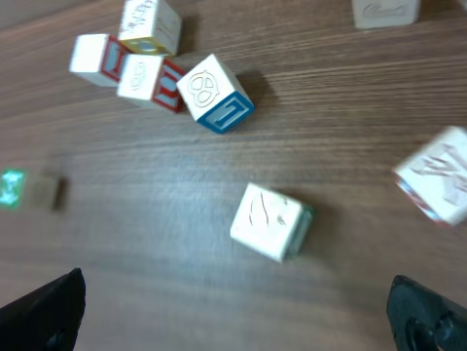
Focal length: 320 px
left or right for the cream airplane cube at pixel (216,98)
left

left or right for the square yellow-faced cube at pixel (149,32)
left

How much does the wrist need to advance for the fingertips to be even with the cream airplane cube at pixel (216,98)?
10.6 centimeters

how far do the fingers have to go forward to get to the square yellow-faced cube at pixel (149,32)
15.5 centimeters

in gripper frame, up/down to the cream airplane cube at pixel (216,98)?
up: 3.6 centimeters

